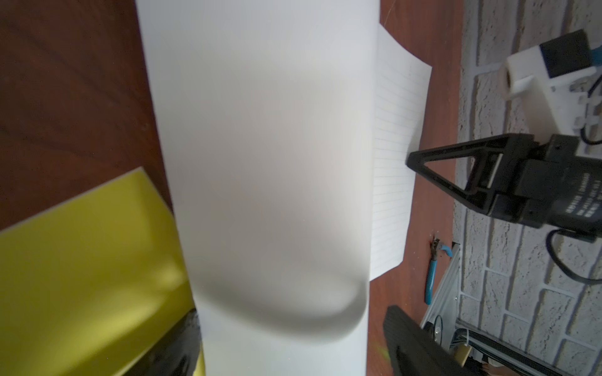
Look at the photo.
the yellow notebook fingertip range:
3 inches
